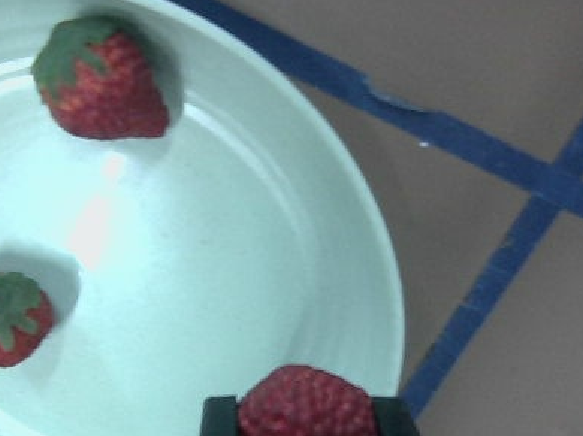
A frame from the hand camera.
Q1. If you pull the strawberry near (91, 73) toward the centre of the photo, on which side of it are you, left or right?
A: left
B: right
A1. B

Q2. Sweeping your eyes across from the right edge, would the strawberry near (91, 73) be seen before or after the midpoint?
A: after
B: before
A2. A

